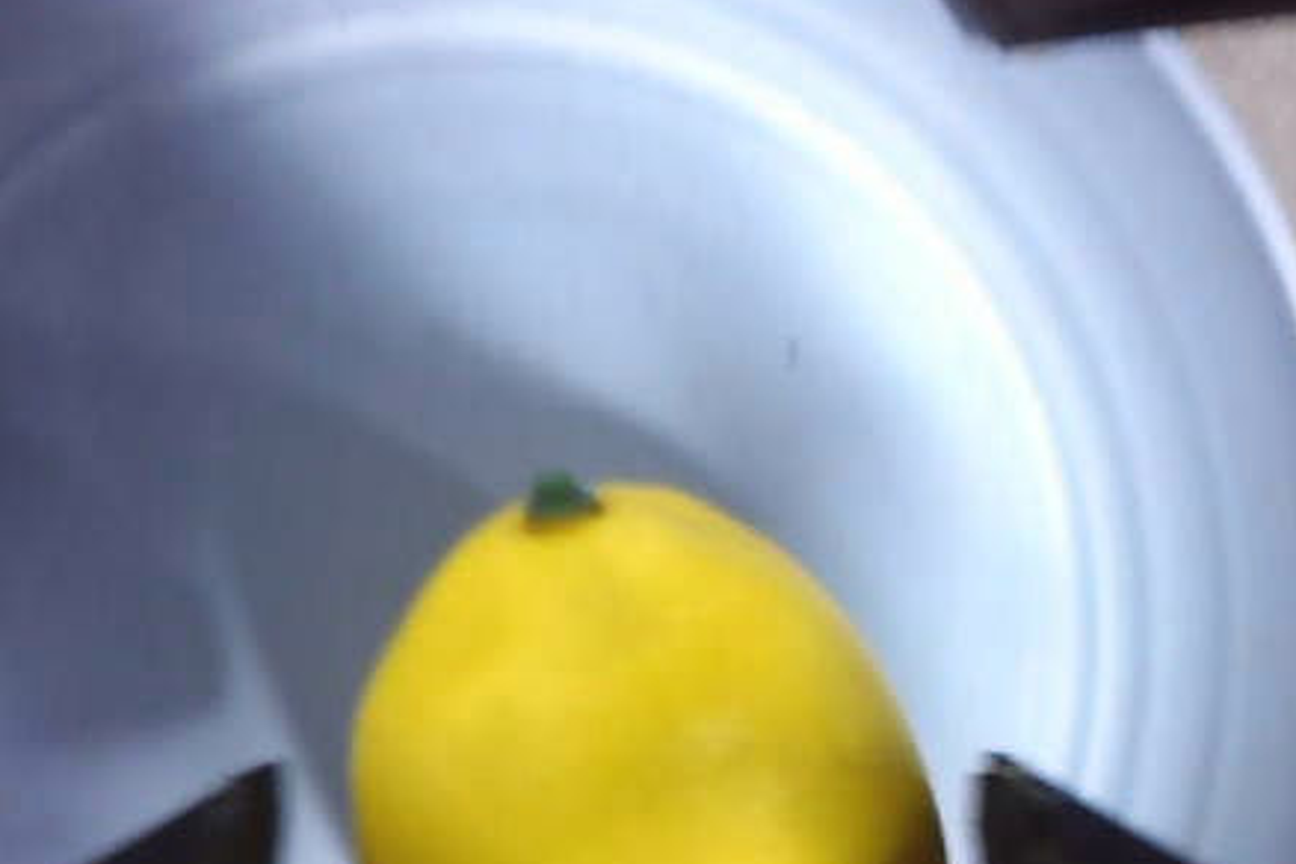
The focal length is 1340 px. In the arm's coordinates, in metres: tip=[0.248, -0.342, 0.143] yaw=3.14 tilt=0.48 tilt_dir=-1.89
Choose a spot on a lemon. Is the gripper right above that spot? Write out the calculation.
Lemon: pixel (661, 856)
Going straight down, the gripper lands at: (633, 803)
Gap right in the picture ≈ -0.001 m
Gap up in the picture ≈ -0.002 m
Picture right, in the arm's axes = (cos(yaw), sin(yaw)) = (cos(3.14), sin(3.14)) = (-1.000, 0.002)
Picture up, in the arm's axes = (-sin(yaw), cos(yaw)) = (-0.002, -1.000)
Move = gap right × picture right + gap up × picture up = -0.001 × (-1.000, 0.002) + (-0.002) × (-0.002, -1.000) = (0.001, 0.002) m
Goal = tip + move = (0.248, -0.342) + (0.001, 0.002) = (0.249, -0.340) m
Length of the move = √(0.001² + 0.002²) = 0.002 m
Lined up (within 0.02 m)? 0.002 < 0.02, so yes
